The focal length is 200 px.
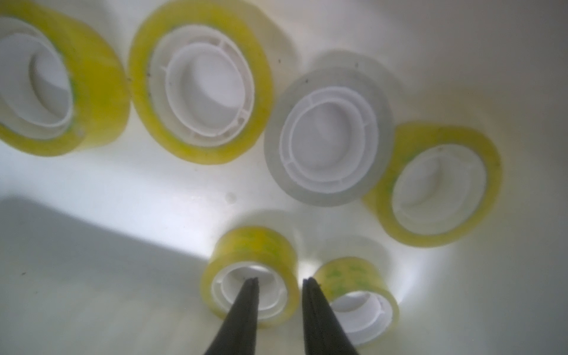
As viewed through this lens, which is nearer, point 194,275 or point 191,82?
point 191,82

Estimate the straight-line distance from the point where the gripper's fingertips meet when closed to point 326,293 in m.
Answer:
0.023

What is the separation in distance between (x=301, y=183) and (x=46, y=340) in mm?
136

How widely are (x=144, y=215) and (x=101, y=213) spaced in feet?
0.073

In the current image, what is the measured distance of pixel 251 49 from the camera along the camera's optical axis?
0.206ft

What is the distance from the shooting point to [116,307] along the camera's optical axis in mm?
111

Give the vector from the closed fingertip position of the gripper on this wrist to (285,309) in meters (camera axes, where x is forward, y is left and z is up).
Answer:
(0.001, -0.002, -0.010)

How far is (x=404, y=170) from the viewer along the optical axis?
7.4 cm

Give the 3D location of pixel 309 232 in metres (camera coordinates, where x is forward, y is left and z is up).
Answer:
(0.103, -0.016, -0.027)

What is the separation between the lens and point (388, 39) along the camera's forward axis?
7.9cm

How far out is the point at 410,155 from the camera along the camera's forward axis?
0.073 meters

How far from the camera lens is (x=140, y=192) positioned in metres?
0.097

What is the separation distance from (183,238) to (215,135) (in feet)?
0.202

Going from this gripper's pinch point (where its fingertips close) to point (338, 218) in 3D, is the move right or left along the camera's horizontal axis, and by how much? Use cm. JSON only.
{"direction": "right", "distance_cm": 2.9}

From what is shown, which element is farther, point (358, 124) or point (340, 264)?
point (340, 264)

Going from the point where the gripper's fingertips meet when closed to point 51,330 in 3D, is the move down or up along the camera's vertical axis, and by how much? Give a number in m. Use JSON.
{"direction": "down", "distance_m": 0.019}

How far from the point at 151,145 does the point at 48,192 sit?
0.200 ft

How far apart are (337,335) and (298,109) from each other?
0.225 feet

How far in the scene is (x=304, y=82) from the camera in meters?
0.065

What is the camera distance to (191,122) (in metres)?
0.076

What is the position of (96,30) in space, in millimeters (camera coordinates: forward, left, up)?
(77, 71, 52)

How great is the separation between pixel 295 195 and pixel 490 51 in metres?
0.095

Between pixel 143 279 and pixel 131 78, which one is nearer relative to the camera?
pixel 131 78

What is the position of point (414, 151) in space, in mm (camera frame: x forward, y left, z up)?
(73, -49, 8)

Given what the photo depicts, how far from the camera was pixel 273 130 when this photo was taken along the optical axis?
0.230ft
